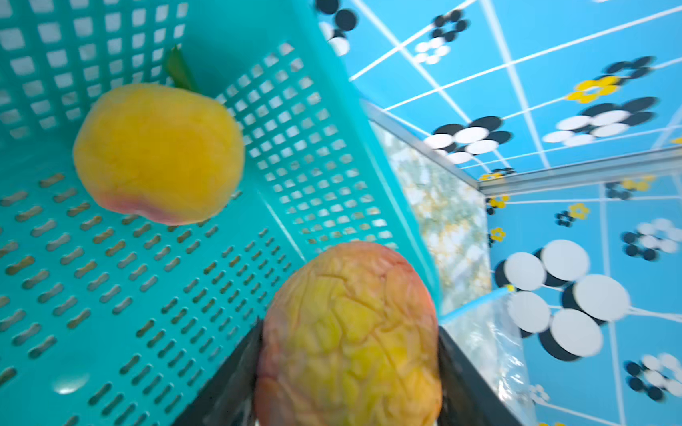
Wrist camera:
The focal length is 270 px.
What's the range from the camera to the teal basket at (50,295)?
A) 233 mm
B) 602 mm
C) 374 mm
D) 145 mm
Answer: D) 145 mm
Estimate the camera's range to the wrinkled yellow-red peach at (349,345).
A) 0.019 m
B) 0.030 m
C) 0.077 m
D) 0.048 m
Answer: C) 0.077 m
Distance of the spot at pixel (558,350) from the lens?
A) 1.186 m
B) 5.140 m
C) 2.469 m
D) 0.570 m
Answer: D) 0.570 m
